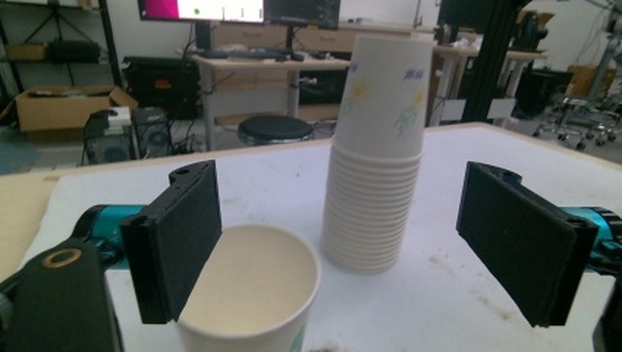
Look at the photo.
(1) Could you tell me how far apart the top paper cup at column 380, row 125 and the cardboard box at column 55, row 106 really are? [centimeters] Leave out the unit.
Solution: 242.5
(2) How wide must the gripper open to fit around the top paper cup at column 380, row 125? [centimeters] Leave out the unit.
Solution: 5.6
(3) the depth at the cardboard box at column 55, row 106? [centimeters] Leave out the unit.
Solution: 195.9
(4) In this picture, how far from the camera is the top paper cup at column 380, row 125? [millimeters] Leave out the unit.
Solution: 216
